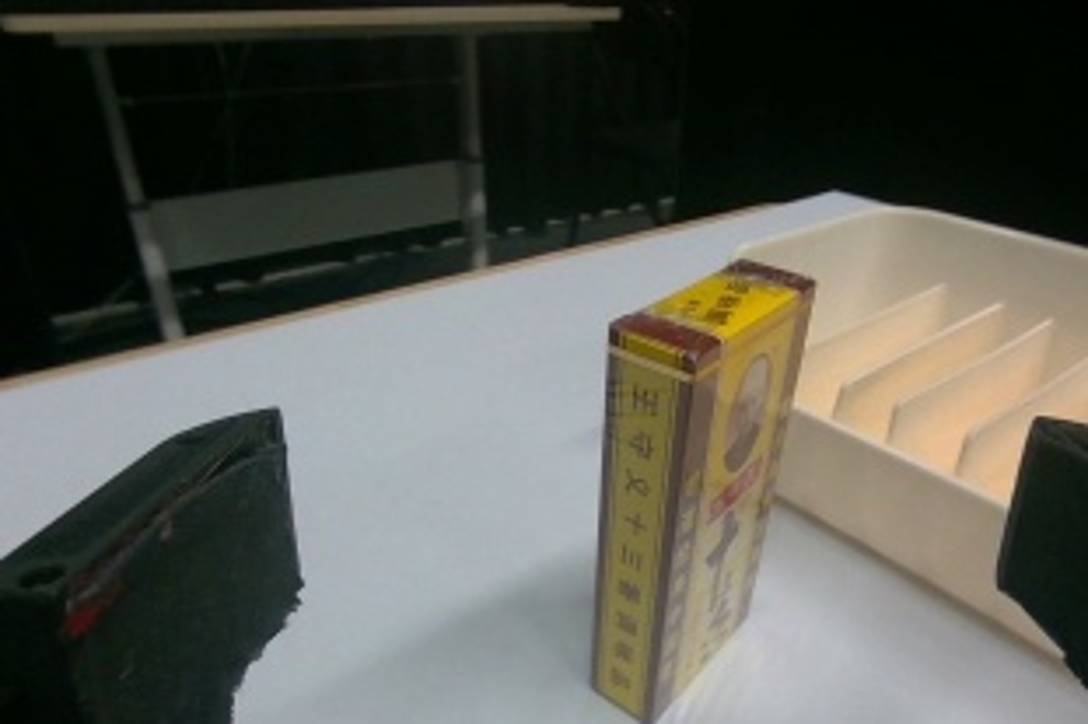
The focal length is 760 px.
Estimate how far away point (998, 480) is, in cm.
27.8
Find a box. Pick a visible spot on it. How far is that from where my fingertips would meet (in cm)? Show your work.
Where the fingertips would meet: at (642, 470), depth ≈ 11.4 cm
Box: at (704, 351), depth ≈ 16.5 cm
Ahead = object depth - fingertip depth = 16.5 - 11.4 = 5.1 cm
Right of the fingertips ≈ 1.8 cm
Down from the fingertips ≈ -2.2 cm
Total distance = sqrt(ahead^2 + right^2 + down^2) = sqrt(5.1^2 + 1.8^2 + (-2.2)^2) = 5.8 cm
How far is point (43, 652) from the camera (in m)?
0.057
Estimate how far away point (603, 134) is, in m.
2.394
